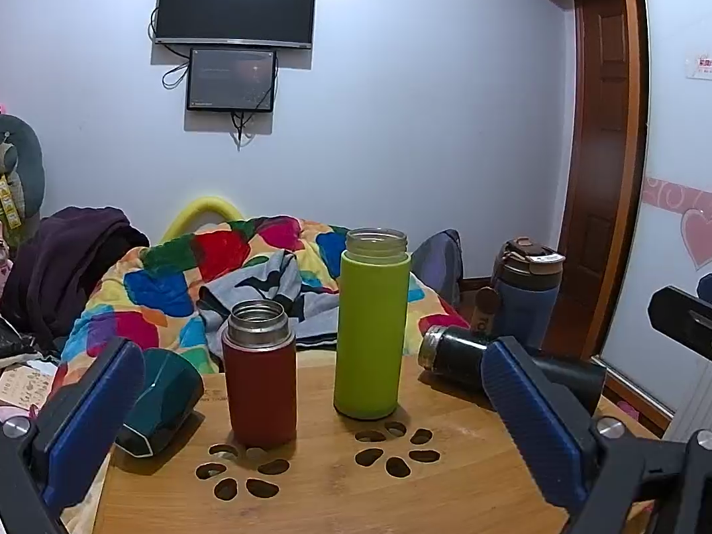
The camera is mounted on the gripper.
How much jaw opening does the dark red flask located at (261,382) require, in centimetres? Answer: Approx. 5.7 centimetres.
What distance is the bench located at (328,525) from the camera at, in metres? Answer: Approx. 0.236 metres.
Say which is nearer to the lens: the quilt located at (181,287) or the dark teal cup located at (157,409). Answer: The dark teal cup.
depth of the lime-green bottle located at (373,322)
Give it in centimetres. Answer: Approx. 34.5 centimetres.
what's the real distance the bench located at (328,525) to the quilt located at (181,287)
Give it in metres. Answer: Approx. 0.720 metres.
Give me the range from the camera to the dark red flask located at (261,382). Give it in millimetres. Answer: Approx. 303 millimetres.
